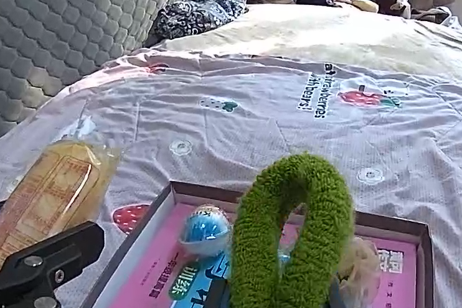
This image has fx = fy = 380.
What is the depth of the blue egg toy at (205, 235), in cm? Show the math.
Physical span ≈ 5.4 cm
Endpoints: (198, 257), (215, 206)
Span in pixels = √((215 - 198)² + (257 - 206)²) = 54 px
Distance = focal length × physical span / span in pixels = 380 × 5.4 / 54 = 38.0 cm
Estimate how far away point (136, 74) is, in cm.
78.5
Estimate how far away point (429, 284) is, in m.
0.336
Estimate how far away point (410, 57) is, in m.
0.964
